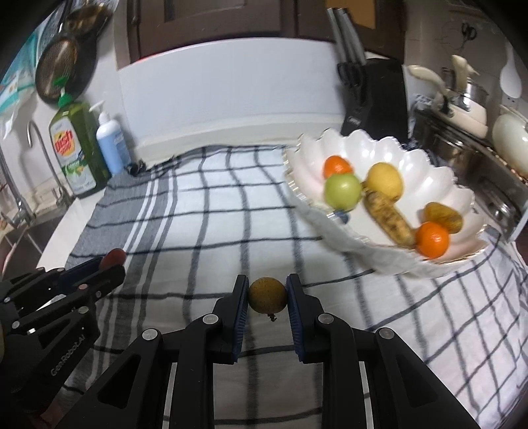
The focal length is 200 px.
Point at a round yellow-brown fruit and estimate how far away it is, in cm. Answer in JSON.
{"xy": [266, 294], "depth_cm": 10.3}
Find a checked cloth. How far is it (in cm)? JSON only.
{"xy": [215, 214], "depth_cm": 26.4}
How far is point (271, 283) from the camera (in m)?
0.107
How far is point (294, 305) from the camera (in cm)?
8.6
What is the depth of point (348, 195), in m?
0.221
